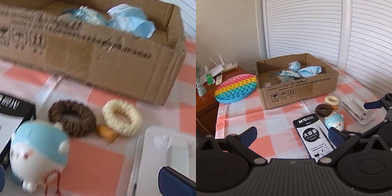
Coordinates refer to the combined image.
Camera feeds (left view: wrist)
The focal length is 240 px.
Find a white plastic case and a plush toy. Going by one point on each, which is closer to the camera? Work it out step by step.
White plastic case: pixel (151, 159), depth: about 20.5 cm
Plush toy: pixel (39, 151), depth: about 16.6 cm
Comparison: 16.6 < 20.5
Closer: plush toy
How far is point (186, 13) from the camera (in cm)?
61.2
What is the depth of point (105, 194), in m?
0.192
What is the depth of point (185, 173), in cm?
18.3
